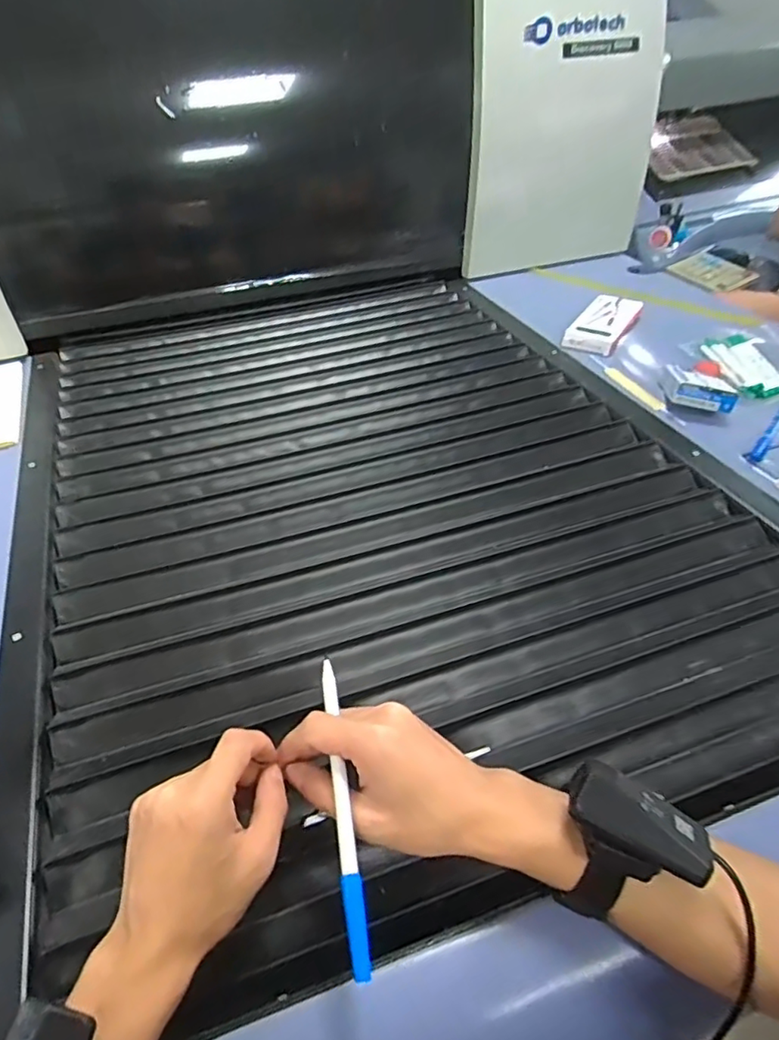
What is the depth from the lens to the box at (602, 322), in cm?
90.2
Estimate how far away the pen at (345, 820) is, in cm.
33.9
